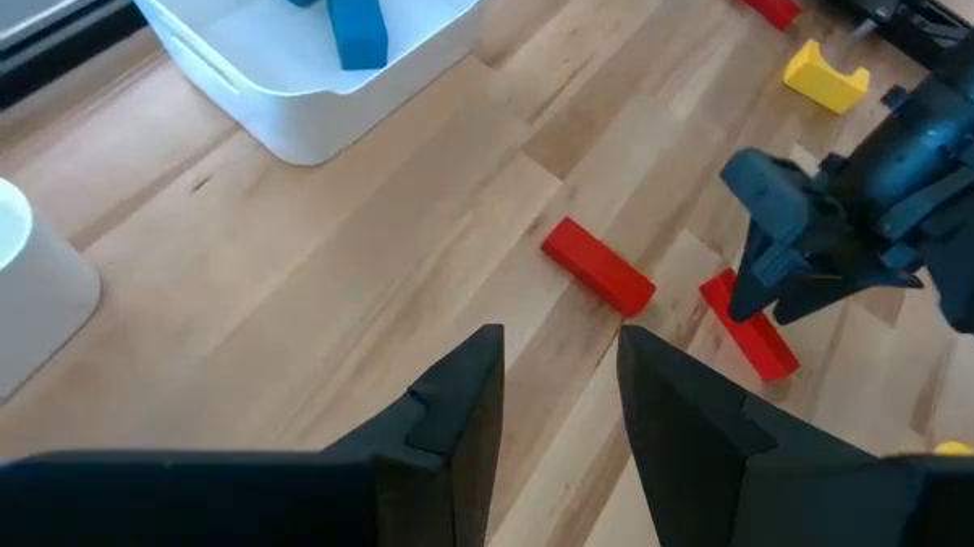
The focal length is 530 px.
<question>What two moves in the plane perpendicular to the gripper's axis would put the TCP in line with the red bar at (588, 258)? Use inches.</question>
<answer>1.2 inches to the right, 2.3 inches down</answer>
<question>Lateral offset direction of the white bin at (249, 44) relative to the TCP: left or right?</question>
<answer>left</answer>
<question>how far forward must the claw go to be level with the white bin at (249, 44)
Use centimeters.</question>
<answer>27.6 centimeters</answer>
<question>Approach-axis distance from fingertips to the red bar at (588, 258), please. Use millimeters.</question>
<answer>221 millimeters</answer>
